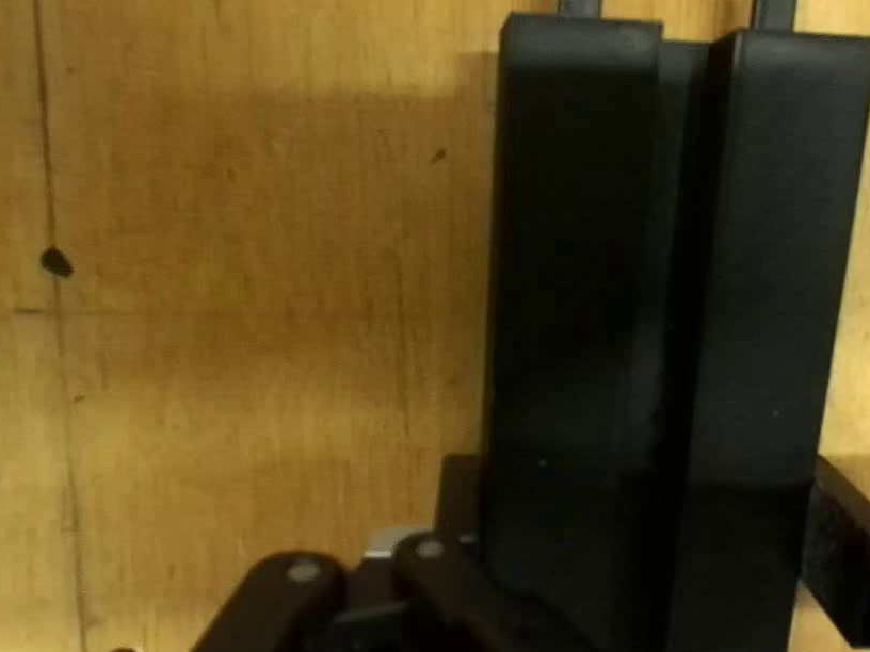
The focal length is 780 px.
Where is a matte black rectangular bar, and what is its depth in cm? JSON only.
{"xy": [792, 81], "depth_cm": 13.1}
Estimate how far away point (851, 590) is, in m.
0.134
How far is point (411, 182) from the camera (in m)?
0.162
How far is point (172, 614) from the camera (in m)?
0.175
